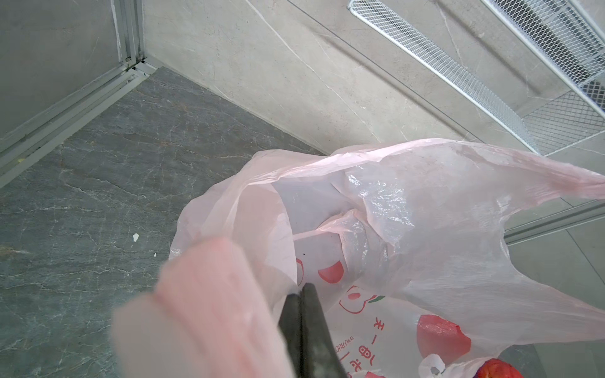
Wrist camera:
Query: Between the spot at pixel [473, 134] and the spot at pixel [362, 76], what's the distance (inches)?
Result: 11.9 in
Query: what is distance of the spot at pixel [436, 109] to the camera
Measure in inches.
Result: 18.6 in
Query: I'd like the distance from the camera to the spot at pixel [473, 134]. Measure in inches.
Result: 19.6 in
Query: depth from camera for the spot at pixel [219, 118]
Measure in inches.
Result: 17.9 in
